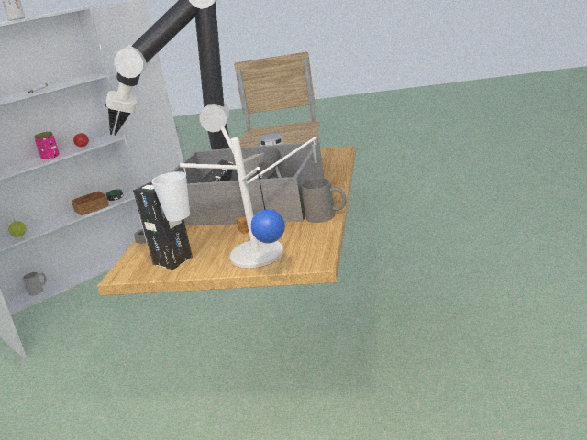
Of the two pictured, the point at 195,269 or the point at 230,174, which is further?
the point at 230,174

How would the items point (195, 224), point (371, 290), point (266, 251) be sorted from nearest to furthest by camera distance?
point (266, 251) → point (195, 224) → point (371, 290)

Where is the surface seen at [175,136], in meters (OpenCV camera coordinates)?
(-0.537, -0.383, 2.765)

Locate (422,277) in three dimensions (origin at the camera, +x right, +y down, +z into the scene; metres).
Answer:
(0.555, 0.247, 2.651)

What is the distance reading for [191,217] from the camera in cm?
165.3

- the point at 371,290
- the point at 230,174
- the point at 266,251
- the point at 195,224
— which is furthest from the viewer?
the point at 371,290

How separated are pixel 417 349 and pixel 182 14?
1387 mm

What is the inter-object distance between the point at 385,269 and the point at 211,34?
1359mm

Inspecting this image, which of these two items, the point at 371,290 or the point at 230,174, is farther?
the point at 371,290

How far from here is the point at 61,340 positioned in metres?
2.60

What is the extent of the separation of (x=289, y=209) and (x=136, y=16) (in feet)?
4.90

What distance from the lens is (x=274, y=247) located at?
1433 mm

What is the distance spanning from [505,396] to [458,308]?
0.52 m

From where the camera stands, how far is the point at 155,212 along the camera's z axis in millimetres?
1379

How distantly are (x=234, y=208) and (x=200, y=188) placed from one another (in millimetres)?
105

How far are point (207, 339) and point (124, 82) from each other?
1.09 metres

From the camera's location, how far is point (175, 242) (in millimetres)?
1428

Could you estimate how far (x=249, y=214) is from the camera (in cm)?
138.4

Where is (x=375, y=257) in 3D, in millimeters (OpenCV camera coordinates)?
(385, 175, 2880)

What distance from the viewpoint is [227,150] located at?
1866mm

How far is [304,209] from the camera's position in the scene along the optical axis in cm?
157.1

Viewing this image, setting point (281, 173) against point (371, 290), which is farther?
point (371, 290)

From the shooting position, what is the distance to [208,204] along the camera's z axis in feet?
5.33
